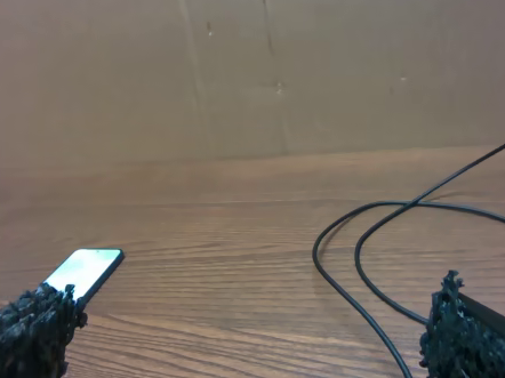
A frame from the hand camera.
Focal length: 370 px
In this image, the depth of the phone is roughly 44 cm.
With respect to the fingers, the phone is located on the left.
